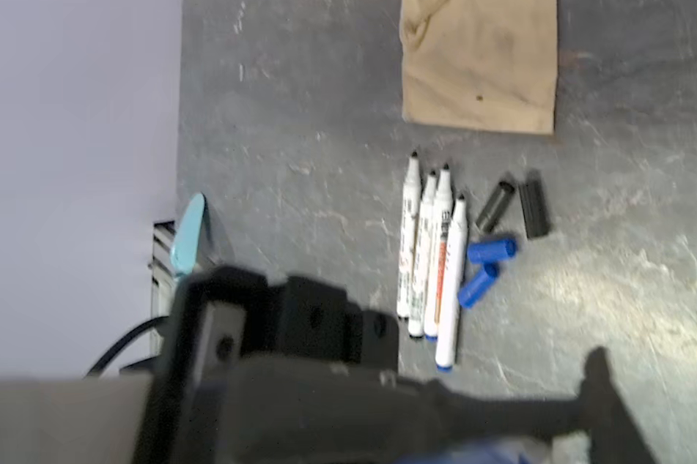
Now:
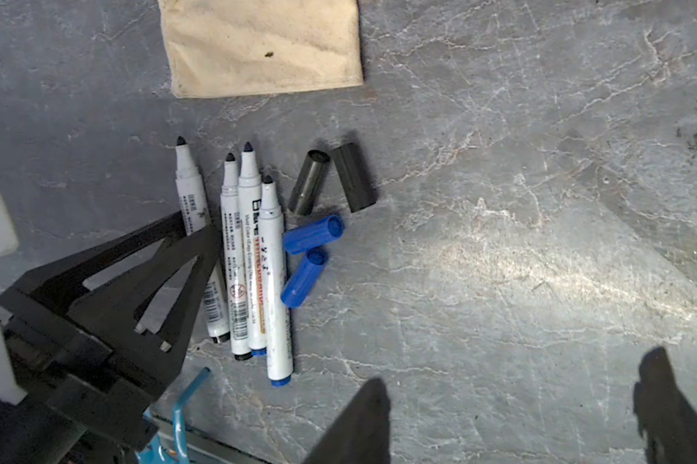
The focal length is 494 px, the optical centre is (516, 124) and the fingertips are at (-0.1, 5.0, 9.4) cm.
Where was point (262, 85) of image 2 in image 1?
[470, 121]
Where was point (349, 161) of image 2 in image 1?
[531, 195]
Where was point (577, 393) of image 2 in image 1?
out of view
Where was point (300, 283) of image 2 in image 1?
[473, 289]
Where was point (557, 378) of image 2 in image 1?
[695, 435]
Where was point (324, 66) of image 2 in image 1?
[522, 113]
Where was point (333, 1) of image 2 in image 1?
[538, 62]
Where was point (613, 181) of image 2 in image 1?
out of view
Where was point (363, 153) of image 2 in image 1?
[543, 191]
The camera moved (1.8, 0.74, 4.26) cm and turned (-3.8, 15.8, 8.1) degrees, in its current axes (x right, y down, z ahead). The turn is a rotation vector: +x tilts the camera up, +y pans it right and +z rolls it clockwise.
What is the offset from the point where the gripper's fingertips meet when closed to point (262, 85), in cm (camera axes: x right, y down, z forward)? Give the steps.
Match in image 1: (470, 121)
Lens distortion: small
With the camera's turn undone = (470, 121) rotated by (3.8, -15.8, -8.1) degrees = (323, 104)
Disparity in x = 323 − 262 = 61 px
Pixels from centre = 323 − 516 = -193 px
Depth = (focal length × move right − pixels from centre × move ahead) ÷ disparity = (494 × 1.8 − (-193) × 4.26) ÷ 61 = (889.2 − (-822.18)) ÷ 61 = 1711.38 ÷ 61 = 28.1 cm
Right of the camera = (x − centre x) × depth ÷ focal length = (262 − 516) × 28.1 ÷ 494 = -14.4 cm
Down from the camera = (y − centre y) × depth ÷ focal length = (85 − 124) × 28.1 ÷ 494 = -2.2 cm
From the fingertips = (right, down, depth) − fingertips = (-14.4, -2.2, 28.1) − (-0.1, 5.0, 9.4) = (-14.3, -7.2, 18.7) cm
Is that point where the fingertips would close? no
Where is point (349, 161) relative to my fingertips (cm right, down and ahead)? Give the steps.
Match in image 1: (531, 195)
Lens distortion: small
With the camera's turn undone = (531, 195) rotated by (3.8, -15.8, -8.1) degrees = (401, 170)
Disparity in x = 401 − 349 = 52 px
Pixels from centre = 401 − 516 = -115 px
Depth = (focal length × move right − pixels from centre × move ahead) ÷ disparity = (494 × 1.8 − (-115) × 4.26) ÷ 52 = (889.2 − (-489.9)) ÷ 52 = 1379.1 ÷ 52 = 26.5 cm
Right of the camera ≈ -9.0 cm
Down from the camera ≈ 1.8 cm
From the fingertips = (right, down, depth) − fingertips = (-9.0, 1.8, 26.5) − (-0.1, 5.0, 9.4) = (-8.9, -3.2, 17.1) cm
Is that point where the fingertips would close? no
